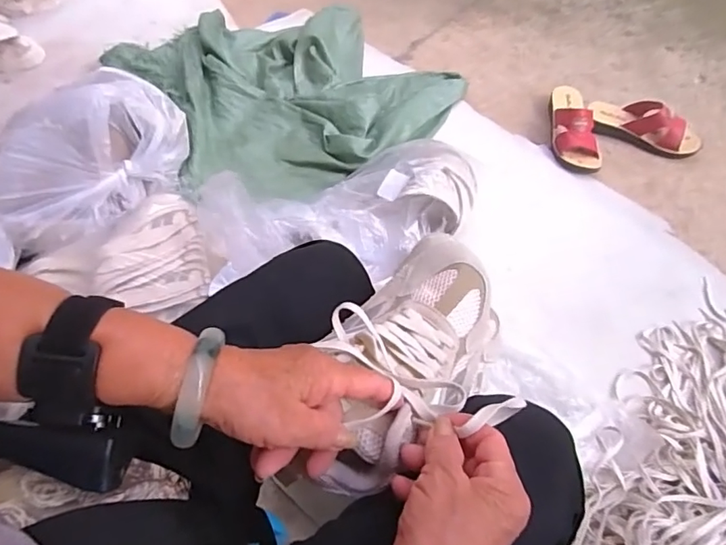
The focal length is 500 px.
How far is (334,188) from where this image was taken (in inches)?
34.97

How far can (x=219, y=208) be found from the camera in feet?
2.314

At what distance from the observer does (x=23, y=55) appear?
47.66 inches

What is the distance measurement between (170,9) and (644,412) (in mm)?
1439

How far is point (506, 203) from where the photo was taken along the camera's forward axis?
3.207ft

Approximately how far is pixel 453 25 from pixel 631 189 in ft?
2.048

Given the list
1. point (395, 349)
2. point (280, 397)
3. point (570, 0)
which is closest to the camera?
point (280, 397)

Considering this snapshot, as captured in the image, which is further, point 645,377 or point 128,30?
point 128,30

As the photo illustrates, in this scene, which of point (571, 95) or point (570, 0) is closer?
point (571, 95)

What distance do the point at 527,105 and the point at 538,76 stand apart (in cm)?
11.2

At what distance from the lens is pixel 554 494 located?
1.177 ft

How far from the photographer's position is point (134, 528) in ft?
0.900

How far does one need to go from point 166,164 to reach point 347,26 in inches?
23.49

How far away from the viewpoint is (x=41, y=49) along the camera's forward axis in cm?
124.6

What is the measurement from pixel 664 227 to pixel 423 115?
0.518 metres

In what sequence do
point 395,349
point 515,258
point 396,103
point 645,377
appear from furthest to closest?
1. point 396,103
2. point 515,258
3. point 645,377
4. point 395,349

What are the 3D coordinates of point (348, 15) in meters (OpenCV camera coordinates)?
(-0.035, -0.628, 1.225)

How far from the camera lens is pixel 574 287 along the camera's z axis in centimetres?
91.2

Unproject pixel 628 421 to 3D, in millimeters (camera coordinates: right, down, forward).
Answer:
(409, 229, 771)

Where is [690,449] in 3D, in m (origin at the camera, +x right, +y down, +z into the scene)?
(0.483, 0.262, 0.740)

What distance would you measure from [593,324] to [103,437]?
0.809 m

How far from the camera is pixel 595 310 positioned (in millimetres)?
883

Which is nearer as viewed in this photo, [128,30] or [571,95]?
[571,95]
